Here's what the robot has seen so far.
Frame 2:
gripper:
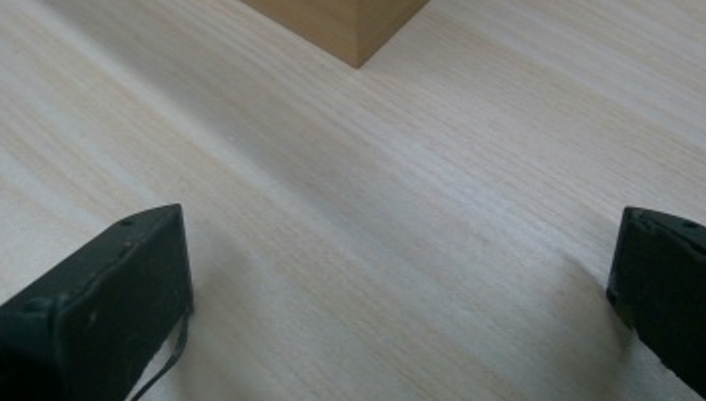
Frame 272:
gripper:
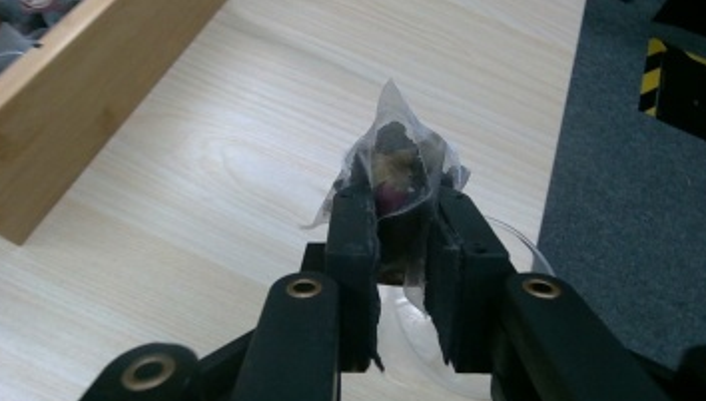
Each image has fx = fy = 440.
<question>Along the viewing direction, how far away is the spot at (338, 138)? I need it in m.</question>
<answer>It's roughly 0.298 meters from the lens.</answer>
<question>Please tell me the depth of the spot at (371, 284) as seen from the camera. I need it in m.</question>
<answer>The depth is 0.078 meters.</answer>
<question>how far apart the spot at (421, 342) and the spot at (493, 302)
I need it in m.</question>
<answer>0.180 meters</answer>
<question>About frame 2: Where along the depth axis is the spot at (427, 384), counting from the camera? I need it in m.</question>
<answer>0.089 meters, roughly.</answer>
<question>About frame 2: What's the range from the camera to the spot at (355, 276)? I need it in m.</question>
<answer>It's roughly 0.099 meters from the lens.</answer>
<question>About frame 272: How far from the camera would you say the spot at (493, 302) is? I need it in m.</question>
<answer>0.077 meters from the camera.</answer>
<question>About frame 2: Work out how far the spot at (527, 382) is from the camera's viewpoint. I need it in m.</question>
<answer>I'd estimate 0.089 meters.</answer>
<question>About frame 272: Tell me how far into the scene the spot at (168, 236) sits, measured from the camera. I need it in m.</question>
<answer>Estimated at 0.253 meters.</answer>
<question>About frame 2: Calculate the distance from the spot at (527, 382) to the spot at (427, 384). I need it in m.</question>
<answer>I get 0.020 meters.</answer>
